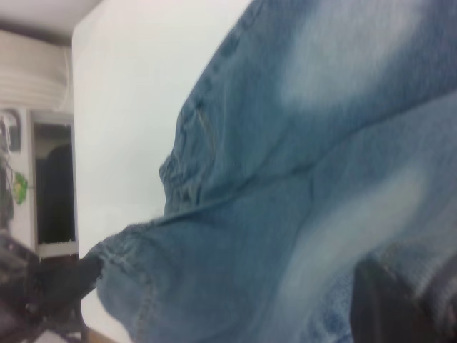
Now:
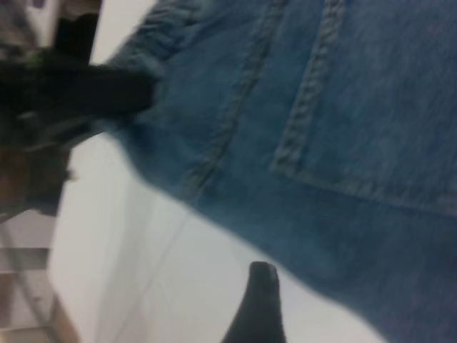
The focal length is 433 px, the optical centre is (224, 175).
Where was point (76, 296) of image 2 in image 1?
[108, 316]
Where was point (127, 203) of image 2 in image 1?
[126, 226]
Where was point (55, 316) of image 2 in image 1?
out of view
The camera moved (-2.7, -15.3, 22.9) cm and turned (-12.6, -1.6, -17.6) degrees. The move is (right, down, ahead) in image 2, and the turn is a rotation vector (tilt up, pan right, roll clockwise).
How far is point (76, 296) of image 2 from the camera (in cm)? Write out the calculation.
In image 1: (108, 316)
Lens distortion: small
Without the rotation = (108, 316) rotated by (12.6, 1.6, 17.6) degrees = (103, 180)
Parallax in y = 180 - 296 = -116 px
Pixels from centre = 180 - 175 = 5 px
Depth = (focal length * move down - pixels from centre * move ahead) / parallax = (433 * (-15.3) - 5 * 22.9) / (-116) = (-6624.9 - 114.5) / (-116) = -6739.4 / (-116) = 58.1 cm
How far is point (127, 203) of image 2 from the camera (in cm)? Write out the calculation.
In image 1: (126, 226)
Lens distortion: small
Without the rotation = (126, 226) rotated by (12.6, 1.6, 17.6) degrees = (142, 102)
Parallax in y = 102 - 203 = -101 px
Pixels from centre = 102 - 175 = -73 px
Depth = (focal length * move down - pixels from centre * move ahead) / parallax = (433 * (-15.3) - (-73) * 22.9) / (-101) = (-6624.9 - (-1671.7)) / (-101) = -4953.2 / (-101) = 49.0 cm
